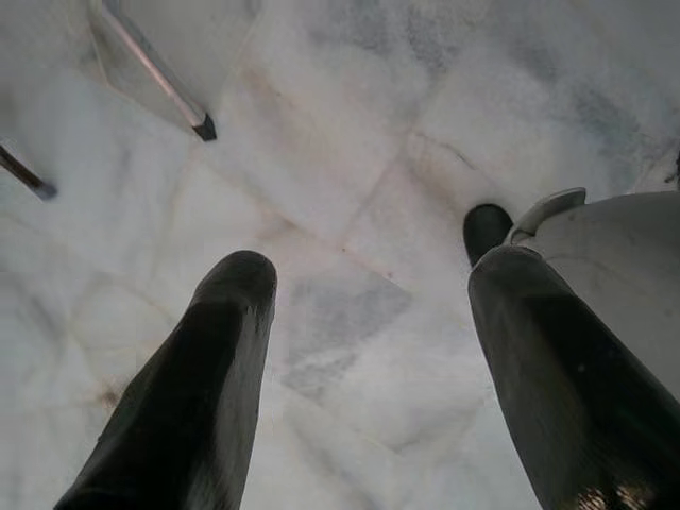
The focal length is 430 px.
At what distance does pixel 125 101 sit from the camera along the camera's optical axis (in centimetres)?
63.6

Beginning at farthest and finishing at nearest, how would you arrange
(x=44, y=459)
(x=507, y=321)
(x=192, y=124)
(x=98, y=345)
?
(x=44, y=459) > (x=98, y=345) > (x=192, y=124) > (x=507, y=321)

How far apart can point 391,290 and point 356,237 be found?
9.4cm

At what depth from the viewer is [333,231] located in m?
0.629

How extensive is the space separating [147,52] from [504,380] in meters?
0.694

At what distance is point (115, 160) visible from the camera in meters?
0.663

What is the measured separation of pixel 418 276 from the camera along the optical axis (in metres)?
0.623

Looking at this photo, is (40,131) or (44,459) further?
(44,459)

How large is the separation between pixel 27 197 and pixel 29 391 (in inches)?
15.34

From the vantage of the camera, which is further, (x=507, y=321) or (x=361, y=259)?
(x=361, y=259)

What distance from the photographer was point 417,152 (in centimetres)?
58.3

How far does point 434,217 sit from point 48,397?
0.805 meters

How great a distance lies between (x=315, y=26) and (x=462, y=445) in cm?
65.0

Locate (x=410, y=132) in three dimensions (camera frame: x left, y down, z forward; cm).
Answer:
(-9.5, -16.9, 57.8)

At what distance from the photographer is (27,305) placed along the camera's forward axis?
2.547ft

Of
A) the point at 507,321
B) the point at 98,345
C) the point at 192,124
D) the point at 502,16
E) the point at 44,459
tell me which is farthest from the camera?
the point at 44,459

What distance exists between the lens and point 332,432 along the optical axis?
2.300 ft

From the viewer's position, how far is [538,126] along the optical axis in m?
0.549

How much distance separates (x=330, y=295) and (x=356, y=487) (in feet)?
1.097

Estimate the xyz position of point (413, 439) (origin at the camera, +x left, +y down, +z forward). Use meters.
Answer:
(-0.117, 0.288, 0.676)

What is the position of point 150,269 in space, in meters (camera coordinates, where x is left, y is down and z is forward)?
(0.309, 0.019, 0.696)

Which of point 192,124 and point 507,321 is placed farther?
point 192,124

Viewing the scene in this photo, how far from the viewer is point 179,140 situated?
0.636m
